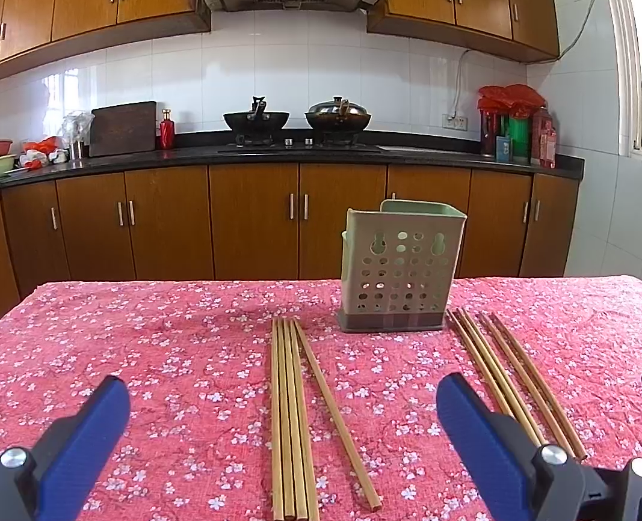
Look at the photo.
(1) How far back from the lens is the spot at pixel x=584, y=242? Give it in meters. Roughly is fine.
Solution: 1.65 meters
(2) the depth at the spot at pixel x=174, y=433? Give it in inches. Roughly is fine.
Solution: 10 inches
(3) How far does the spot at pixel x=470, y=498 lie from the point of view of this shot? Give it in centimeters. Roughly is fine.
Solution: 20 centimeters
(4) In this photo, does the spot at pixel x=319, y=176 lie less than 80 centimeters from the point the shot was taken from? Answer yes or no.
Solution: no
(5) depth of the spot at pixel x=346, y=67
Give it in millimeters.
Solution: 1877 millimeters
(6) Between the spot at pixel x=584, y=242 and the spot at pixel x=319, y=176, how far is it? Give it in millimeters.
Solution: 1475 millimeters
